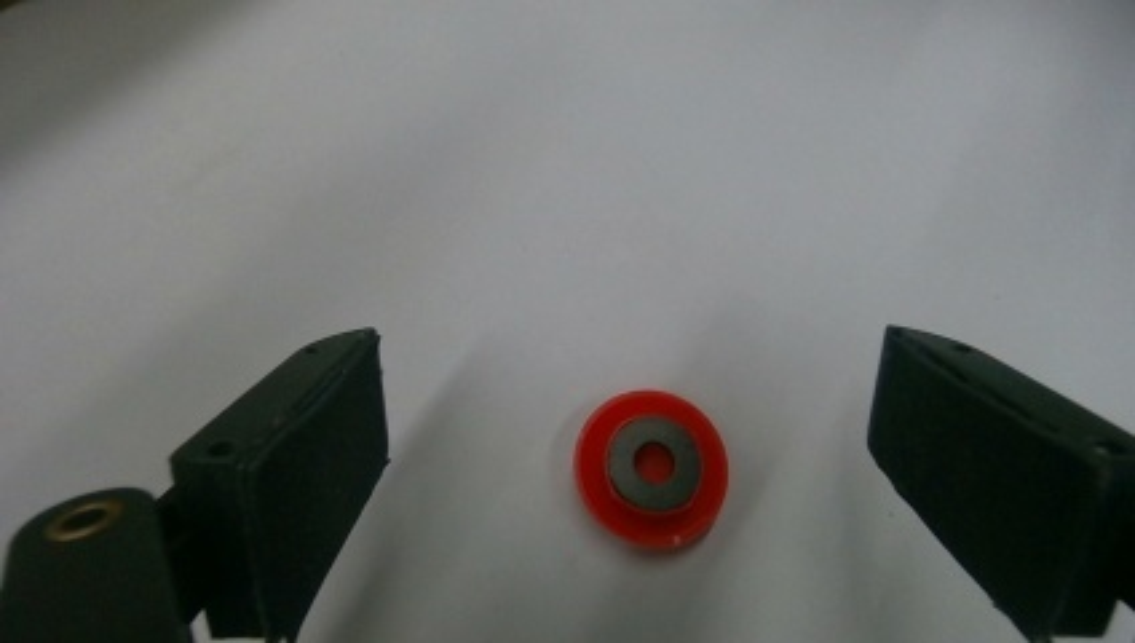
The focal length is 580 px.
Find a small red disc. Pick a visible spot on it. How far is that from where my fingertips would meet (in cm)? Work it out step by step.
Where the fingertips would meet: at (617, 360), depth ≈ 11.4 cm
Small red disc: at (657, 529), depth ≈ 10.4 cm
Forward = object depth − fingertip depth = 10.4 − 11.4 = -1.0 cm
Right of the fingertips ≈ 0.6 cm
Down from the fingertips ≈ 3.0 cm
Distance = √(forward² + right² + down²) = √((-1.0)² + 0.6² + 3.0²) = 3.2 cm
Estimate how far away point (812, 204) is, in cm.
14.5
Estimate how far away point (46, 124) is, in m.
0.144
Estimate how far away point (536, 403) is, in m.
0.119
